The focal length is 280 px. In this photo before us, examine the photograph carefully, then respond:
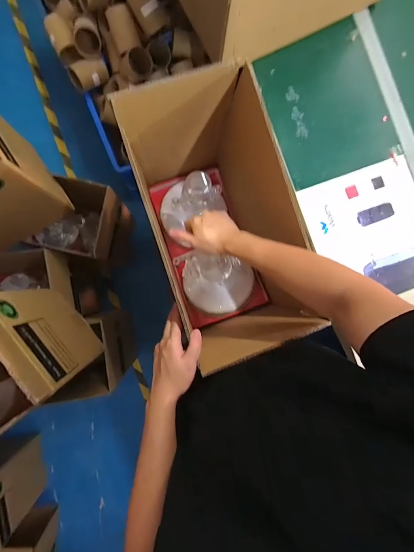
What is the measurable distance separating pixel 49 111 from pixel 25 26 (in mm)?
377

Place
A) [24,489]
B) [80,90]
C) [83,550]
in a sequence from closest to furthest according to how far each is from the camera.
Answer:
[80,90] → [24,489] → [83,550]

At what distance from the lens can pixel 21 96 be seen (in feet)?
4.524

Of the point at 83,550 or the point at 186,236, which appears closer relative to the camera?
the point at 186,236

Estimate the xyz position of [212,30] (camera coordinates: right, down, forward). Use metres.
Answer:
(0.012, -0.519, 0.592)

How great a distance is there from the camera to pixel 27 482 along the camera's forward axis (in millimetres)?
1181

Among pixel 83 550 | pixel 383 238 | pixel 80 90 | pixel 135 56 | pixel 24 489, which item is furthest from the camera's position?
pixel 83 550

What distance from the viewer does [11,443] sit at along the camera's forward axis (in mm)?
1100

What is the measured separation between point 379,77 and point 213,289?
678 millimetres

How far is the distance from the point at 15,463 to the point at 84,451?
0.304 m

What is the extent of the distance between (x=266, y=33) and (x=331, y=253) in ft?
1.668

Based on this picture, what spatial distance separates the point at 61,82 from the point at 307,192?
140.1 centimetres

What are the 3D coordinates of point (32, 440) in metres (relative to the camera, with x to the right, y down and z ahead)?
(-0.757, 0.713, 1.213)

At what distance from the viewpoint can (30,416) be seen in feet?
4.075

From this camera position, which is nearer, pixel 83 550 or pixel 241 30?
pixel 241 30

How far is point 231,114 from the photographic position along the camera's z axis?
0.602 m

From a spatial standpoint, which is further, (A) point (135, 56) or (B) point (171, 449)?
(A) point (135, 56)

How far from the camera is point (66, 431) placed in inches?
52.42

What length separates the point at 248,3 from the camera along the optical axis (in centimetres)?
52.2

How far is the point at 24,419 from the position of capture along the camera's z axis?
1213 mm

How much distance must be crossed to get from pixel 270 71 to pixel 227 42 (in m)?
0.148

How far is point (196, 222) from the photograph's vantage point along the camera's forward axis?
52.5 centimetres

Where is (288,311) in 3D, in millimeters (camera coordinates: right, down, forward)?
(214, 93, 733)
